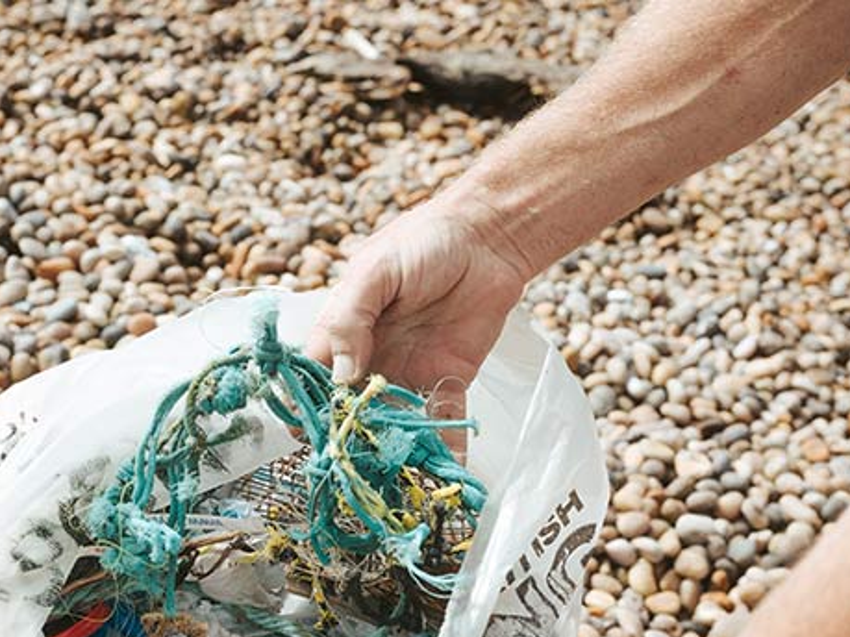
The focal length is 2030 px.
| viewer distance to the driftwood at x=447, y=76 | 6.7 feet |
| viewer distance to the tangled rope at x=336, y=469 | 3.5 feet |
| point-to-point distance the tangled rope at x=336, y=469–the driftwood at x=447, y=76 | 3.5 feet |
